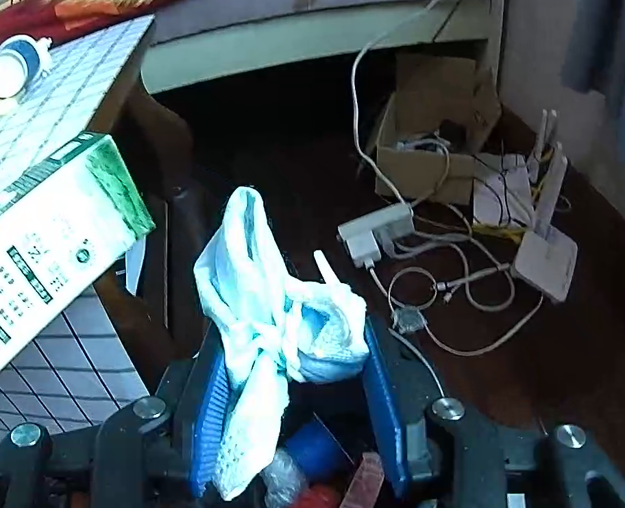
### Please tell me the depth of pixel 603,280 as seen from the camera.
0.635 m.

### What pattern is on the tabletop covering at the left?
A grid of dark lines

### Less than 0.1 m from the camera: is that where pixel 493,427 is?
Yes.

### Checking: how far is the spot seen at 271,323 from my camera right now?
0.107 m.

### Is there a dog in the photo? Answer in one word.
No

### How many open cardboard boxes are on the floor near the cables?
One

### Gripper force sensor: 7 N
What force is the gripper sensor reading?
7 N

